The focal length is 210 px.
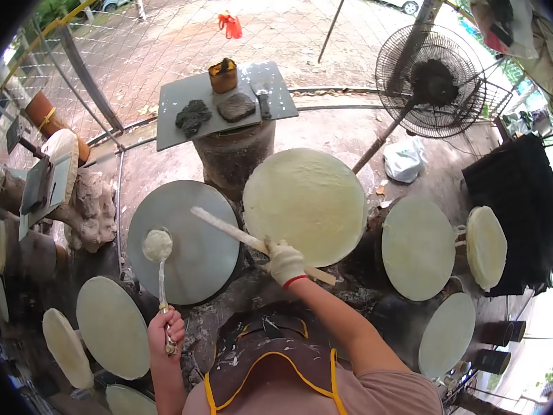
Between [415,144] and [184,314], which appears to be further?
[415,144]

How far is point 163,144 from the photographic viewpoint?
58.7 cm

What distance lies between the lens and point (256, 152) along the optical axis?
79.7cm

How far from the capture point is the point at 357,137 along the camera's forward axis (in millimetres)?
1750

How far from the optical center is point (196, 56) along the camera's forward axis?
7.565 ft

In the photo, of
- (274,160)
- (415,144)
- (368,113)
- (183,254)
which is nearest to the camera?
(183,254)

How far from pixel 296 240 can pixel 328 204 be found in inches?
6.00

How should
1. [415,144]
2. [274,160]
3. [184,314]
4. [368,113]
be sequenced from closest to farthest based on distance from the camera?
1. [274,160]
2. [184,314]
3. [415,144]
4. [368,113]

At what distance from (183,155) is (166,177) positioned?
0.749 feet

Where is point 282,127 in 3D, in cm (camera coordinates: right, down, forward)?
(4.8, -68.4, 172.2)

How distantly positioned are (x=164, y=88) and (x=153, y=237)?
0.596 metres

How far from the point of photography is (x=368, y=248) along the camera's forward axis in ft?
2.377

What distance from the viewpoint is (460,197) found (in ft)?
5.644

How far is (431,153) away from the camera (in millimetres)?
1826

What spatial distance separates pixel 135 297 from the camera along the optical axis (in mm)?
535

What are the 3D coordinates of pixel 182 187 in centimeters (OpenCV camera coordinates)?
(-31.3, -6.8, 65.6)

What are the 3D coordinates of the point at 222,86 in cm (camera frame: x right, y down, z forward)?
(-18.7, -41.2, 62.2)

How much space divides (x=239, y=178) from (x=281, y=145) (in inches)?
35.01

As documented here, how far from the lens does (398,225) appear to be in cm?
63.8

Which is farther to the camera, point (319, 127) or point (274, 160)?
point (319, 127)

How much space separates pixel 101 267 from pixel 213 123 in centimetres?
140.7

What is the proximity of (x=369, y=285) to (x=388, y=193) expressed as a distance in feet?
3.646

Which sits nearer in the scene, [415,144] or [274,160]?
[274,160]
